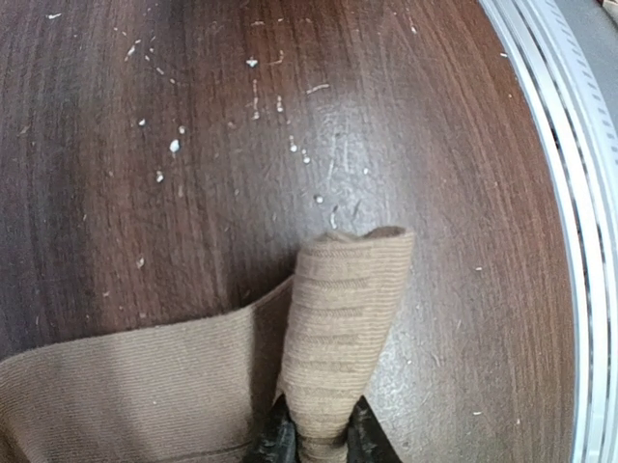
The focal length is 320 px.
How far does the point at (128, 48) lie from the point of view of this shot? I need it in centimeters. 9.9 cm, roughly.
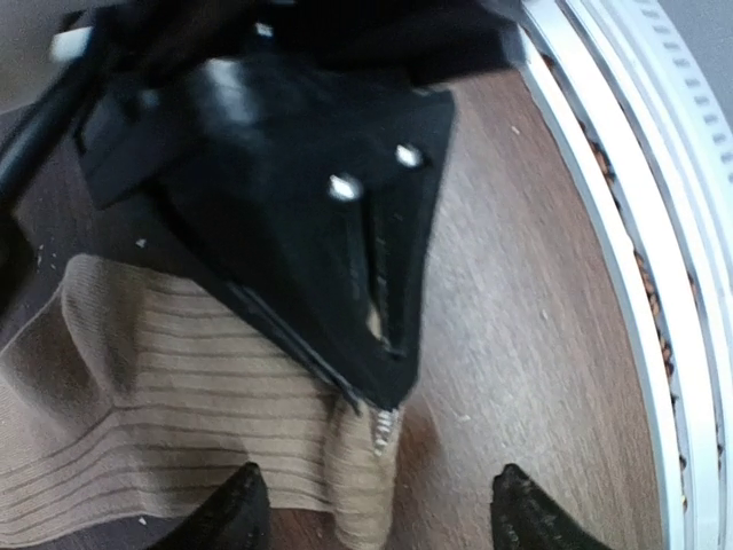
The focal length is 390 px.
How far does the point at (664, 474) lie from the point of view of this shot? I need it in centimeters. 12.8 cm, roughly.
